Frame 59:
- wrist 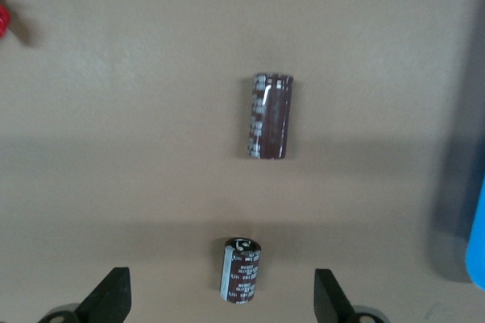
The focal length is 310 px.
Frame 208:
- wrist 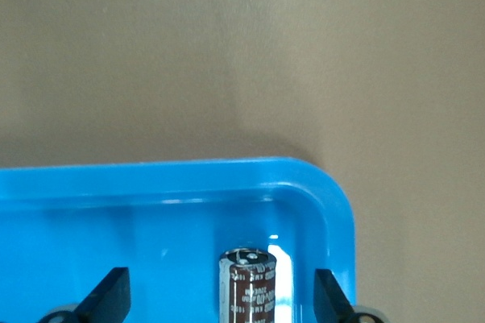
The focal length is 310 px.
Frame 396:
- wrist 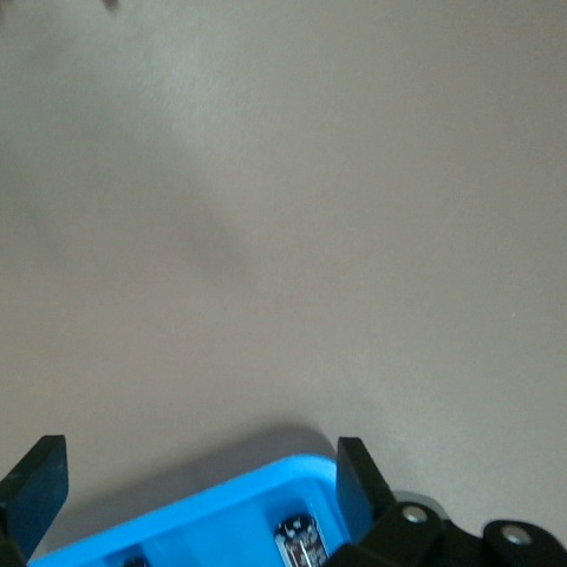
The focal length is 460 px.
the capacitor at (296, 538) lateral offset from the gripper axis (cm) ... 5.3 right
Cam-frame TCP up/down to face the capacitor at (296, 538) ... down
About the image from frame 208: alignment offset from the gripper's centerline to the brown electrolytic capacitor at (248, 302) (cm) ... 1.4 right, then 0.1 down
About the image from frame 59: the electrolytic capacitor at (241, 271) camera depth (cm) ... 24.8
